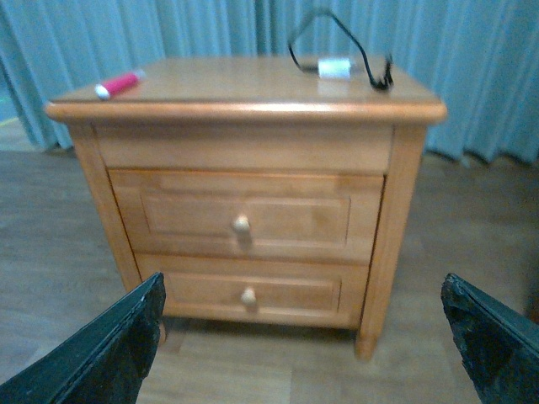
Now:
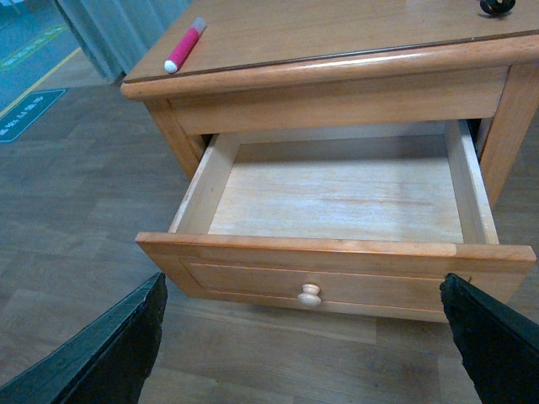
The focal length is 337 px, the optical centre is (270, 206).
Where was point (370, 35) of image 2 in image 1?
[287, 93]
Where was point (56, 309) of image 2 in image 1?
out of view
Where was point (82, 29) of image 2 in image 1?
[23, 97]
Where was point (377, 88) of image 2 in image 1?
[291, 135]
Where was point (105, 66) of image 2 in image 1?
[39, 134]
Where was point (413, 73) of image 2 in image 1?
[321, 124]
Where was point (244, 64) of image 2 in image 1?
[174, 99]
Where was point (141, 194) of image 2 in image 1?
[43, 258]
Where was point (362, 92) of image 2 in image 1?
[278, 137]
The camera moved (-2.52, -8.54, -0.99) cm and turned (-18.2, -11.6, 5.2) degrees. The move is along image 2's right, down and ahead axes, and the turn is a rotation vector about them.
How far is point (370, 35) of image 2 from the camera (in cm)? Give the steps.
Match in image 1: (287, 93)
Lens distortion: small
With the camera's turn undone = (287, 93) rotated by (18.2, 11.6, -5.2) degrees = (349, -57)
Disparity in y = -57 - 35 = -92 px
Pixels from centre = -57 - 206 = -263 px
Depth = (focal length · move down - pixels from centre · move ahead) / disparity = (337 · (-8.54) - (-263) · (-0.99)) / (-92) = (-2877.98 - 260.37) / (-92) = -3138.35 / (-92) = 34.1 cm
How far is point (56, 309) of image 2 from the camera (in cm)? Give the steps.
Match in image 1: out of view, so can't triangulate
Depth by eye ≈ 84.5 cm
